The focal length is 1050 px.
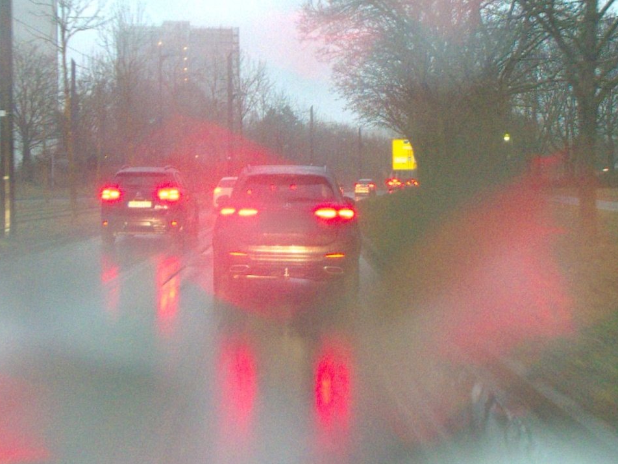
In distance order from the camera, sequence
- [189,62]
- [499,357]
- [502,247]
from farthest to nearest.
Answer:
[189,62], [502,247], [499,357]

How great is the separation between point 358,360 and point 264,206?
202cm

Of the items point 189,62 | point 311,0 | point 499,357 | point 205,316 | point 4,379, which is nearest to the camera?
point 4,379

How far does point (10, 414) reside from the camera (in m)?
6.74

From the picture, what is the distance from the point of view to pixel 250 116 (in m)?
12.3

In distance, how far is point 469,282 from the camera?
13.4 metres

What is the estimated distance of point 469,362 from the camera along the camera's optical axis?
8.85 meters

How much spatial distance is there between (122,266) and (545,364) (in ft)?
50.0

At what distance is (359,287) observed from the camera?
40.5ft

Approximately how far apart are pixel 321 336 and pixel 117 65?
27208mm

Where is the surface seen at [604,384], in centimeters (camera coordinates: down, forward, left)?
(97, 719, -197)

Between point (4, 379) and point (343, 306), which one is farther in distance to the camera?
point (343, 306)

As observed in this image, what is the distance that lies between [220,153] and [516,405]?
239 inches

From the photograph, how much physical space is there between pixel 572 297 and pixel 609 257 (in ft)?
19.9

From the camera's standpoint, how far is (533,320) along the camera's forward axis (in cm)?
1005

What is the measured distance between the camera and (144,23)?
123 feet

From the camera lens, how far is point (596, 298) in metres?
10.9

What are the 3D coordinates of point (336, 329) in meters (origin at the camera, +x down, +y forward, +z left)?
(1.08, 12.26, -0.32)

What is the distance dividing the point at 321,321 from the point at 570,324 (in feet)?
11.7

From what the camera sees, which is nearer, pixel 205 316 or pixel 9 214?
pixel 205 316

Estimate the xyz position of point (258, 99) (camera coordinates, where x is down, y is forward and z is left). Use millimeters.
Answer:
(-1468, 12172, 595)

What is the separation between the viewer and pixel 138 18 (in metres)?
37.4
